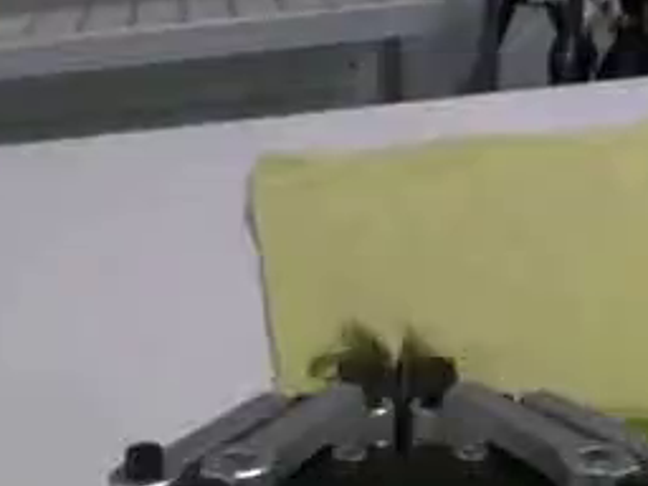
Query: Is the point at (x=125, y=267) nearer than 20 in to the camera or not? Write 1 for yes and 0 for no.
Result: 1
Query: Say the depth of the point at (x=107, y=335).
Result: 320 mm
